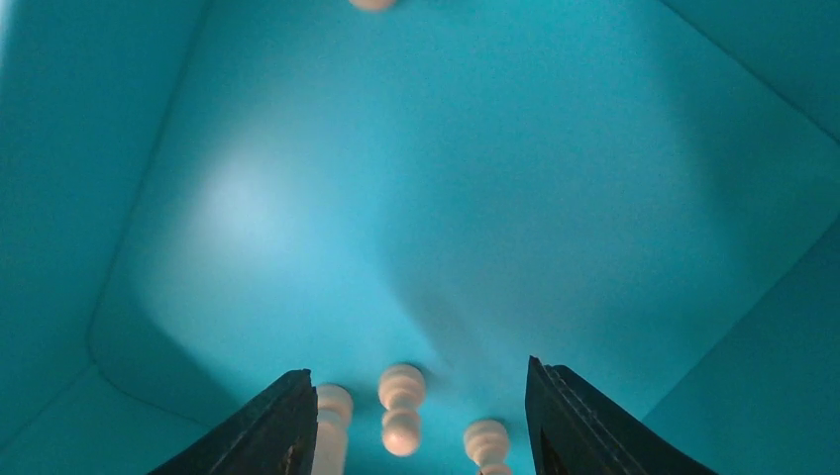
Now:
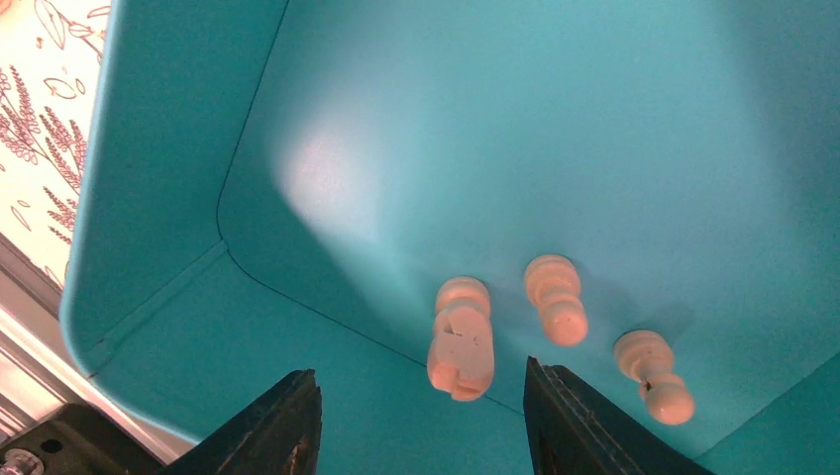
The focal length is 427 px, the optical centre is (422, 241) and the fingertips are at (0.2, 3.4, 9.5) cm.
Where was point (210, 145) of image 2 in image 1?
[77, 283]
